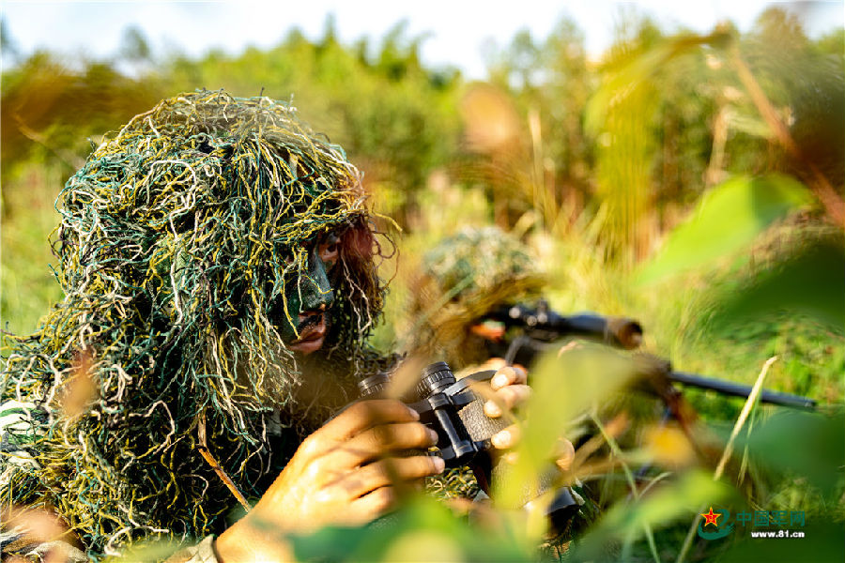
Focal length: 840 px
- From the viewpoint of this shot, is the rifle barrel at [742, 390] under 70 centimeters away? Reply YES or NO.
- NO.
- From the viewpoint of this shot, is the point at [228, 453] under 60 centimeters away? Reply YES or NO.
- NO.
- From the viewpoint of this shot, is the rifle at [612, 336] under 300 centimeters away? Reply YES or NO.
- YES.
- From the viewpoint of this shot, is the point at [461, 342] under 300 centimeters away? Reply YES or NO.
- YES.
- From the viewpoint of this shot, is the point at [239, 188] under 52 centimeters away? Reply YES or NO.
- NO.
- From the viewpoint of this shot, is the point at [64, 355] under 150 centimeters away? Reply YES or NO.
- YES.
